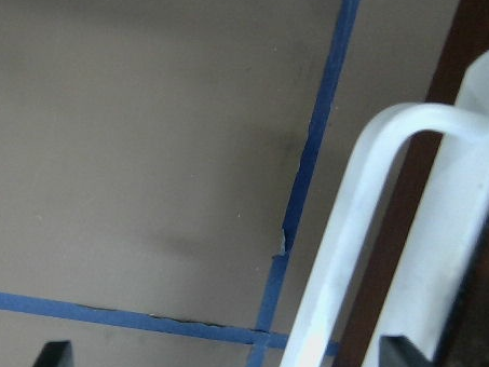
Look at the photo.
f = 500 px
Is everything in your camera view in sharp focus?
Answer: No, the surface with the blue lines is fairly clear, but the things at the right edge and bottom corners look blurry.
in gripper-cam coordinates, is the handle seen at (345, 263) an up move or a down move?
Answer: up
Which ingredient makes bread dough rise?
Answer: Yeast
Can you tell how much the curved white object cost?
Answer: No, I can't tell its price from a photo.
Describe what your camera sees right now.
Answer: A grey-brown surface crossed by blue lines, with a curved white bar next to a white and dark brown area on the right, and blurry dark shapes in the bottom corners.
